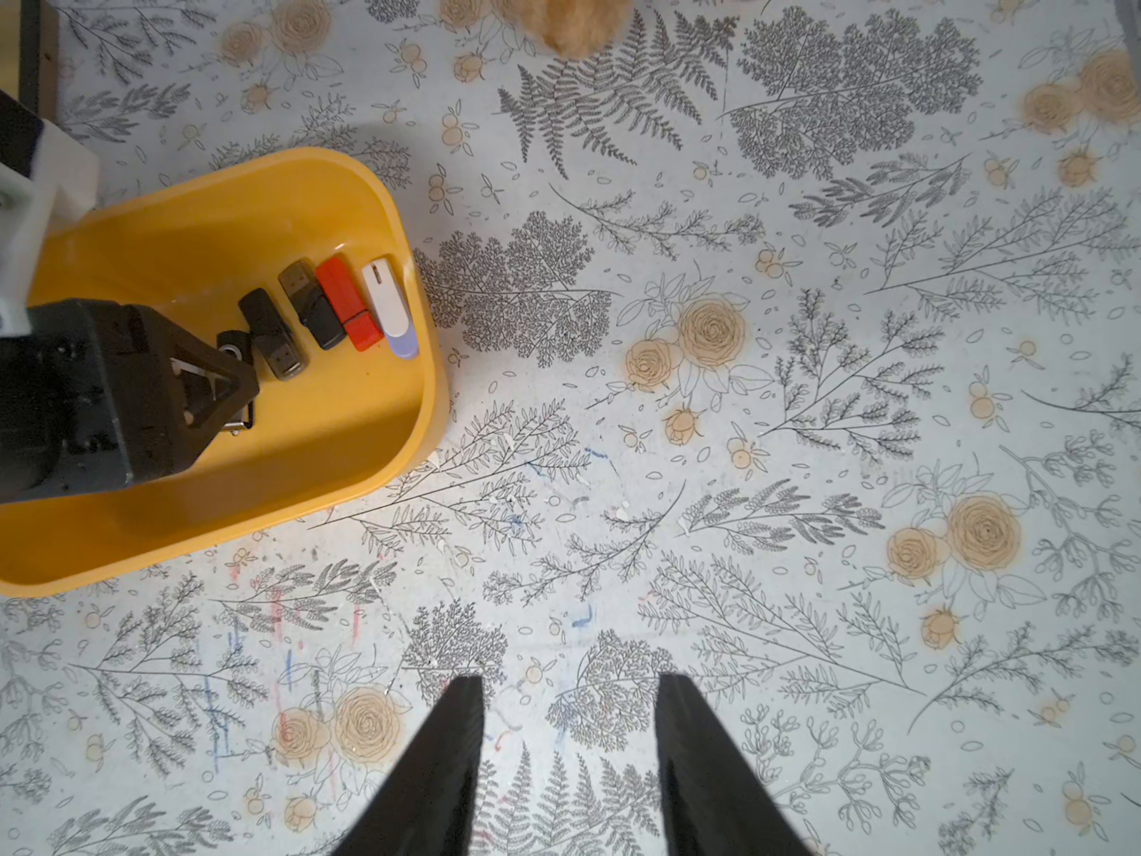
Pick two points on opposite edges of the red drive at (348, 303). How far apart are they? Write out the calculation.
Physical span ≈ 5.8 cm
Edges: (326, 260), (370, 346)
Span in pixels = √((370 − 326)² + (346 − 260)²) = 97 px
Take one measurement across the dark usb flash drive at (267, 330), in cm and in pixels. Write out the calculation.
Physical span ≈ 5.6 cm
Edges: (246, 294), (294, 375)
Span in pixels = √((294 − 246)² + (375 − 294)²) = 94 px
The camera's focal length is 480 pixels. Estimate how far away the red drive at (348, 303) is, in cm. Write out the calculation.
Distance from the camera = focal length × physical span / span in pixels = 480 × 5.8 / 97 = 28.7 cm
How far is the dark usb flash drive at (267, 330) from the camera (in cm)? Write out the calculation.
Distance from the camera = focal length × physical span / span in pixels = 480 × 5.6 / 94 = 28.6 cm
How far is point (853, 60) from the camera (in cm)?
29.8
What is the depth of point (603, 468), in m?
0.28
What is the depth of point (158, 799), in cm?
27.5
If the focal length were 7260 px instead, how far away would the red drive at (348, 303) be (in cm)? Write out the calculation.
Distance from the camera = focal length × physical span / span in pixels = 7260 × 5.8 / 97 = 434.1 cm
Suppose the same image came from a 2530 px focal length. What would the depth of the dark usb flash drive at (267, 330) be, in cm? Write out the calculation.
Distance from the camera = focal length × physical span / span in pixels = 2530 × 5.6 / 94 = 150.7 cm
